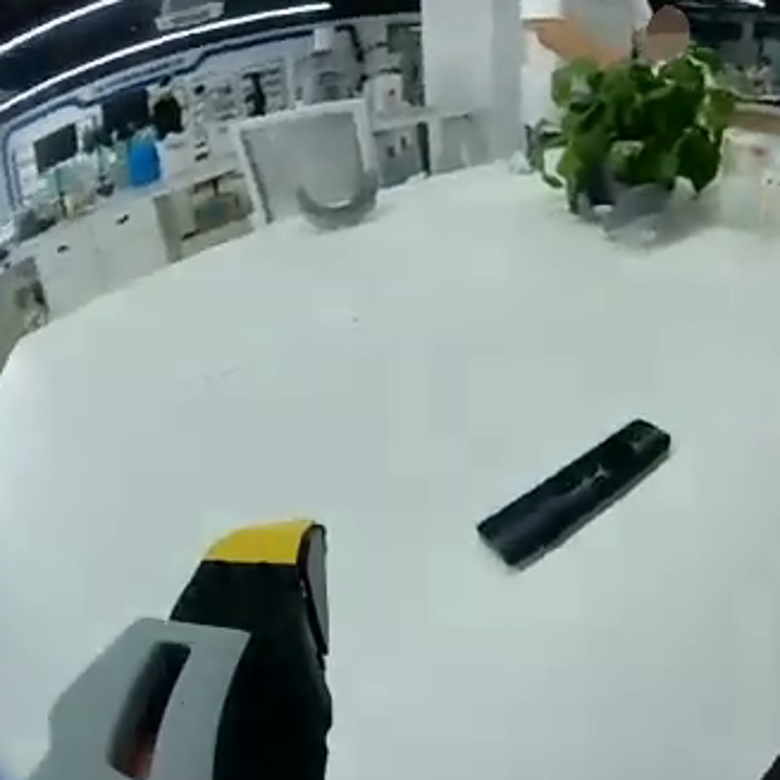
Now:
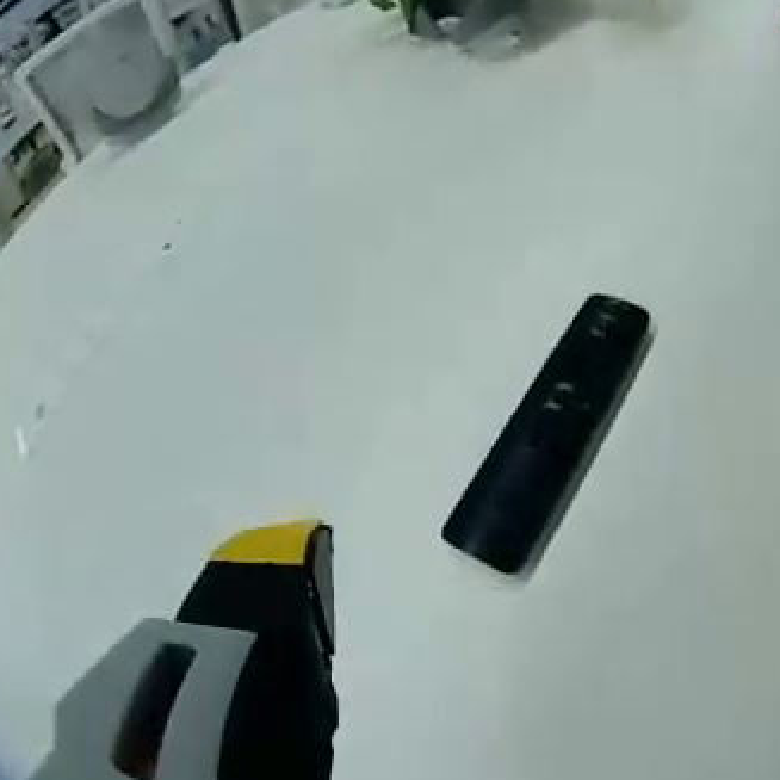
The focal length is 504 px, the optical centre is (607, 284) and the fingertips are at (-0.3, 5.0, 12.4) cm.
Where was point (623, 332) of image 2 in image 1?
[649, 447]
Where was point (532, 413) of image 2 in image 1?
[569, 476]
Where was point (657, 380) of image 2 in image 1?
[663, 483]
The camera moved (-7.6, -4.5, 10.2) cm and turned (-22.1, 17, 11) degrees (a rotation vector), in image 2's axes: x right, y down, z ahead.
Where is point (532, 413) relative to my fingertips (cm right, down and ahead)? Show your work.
In image 1: (569, 476)
Lens distortion: too large to triangulate
Estimated depth ≈ 22.7 cm
Right of the camera ≈ -3.5 cm
Down from the camera ≈ 6.0 cm
Offset = (right, down, depth) - fingertips = (-3.5, 6.0, 22.7) - (-0.3, 5.0, 12.4) = (-3.2, 1.0, 10.3) cm
Is that point where the fingertips would close? no
